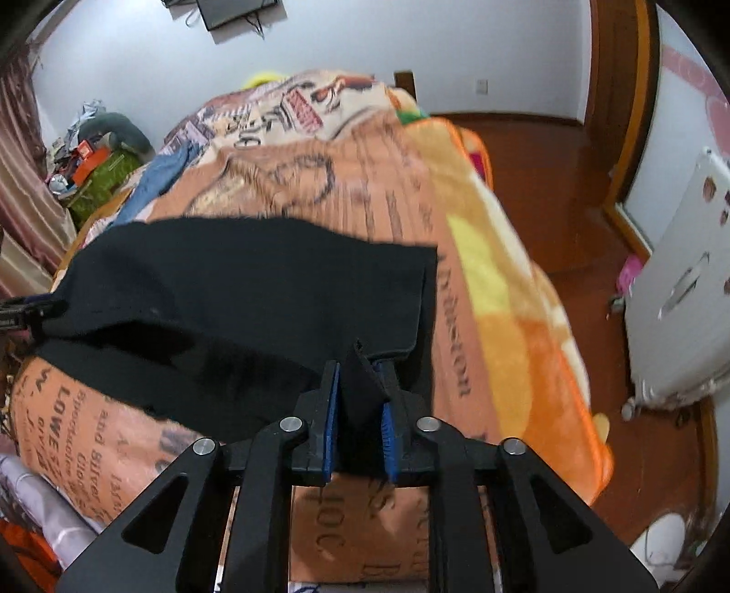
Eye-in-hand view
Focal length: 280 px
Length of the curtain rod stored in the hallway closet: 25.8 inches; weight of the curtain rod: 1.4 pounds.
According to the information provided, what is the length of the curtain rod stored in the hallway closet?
The curtain rod is 25.8 inches long.

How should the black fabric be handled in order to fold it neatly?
Grasp an edge gently and smooth out wrinkles.

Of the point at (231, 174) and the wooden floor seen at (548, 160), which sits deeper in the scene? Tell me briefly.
The wooden floor seen at (548, 160) is deeper.

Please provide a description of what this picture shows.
A gripper with dark jaws is pinching a piece of black fabric laid on a bed with a printed orange-brown cover, in a room with a reddish-brown floor and pale walls.

